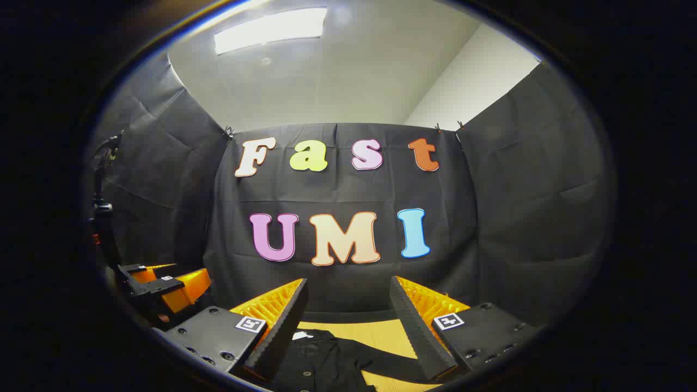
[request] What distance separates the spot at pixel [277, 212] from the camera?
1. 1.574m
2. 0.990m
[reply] 2
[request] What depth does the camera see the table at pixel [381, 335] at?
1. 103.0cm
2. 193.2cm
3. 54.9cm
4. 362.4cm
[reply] 3
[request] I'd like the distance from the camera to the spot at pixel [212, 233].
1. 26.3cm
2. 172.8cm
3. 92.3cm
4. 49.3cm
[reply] 3
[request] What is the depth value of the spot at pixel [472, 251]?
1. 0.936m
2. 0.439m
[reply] 1
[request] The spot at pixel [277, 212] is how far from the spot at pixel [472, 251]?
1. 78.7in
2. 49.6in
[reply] 2
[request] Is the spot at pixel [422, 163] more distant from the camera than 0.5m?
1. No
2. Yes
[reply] 2
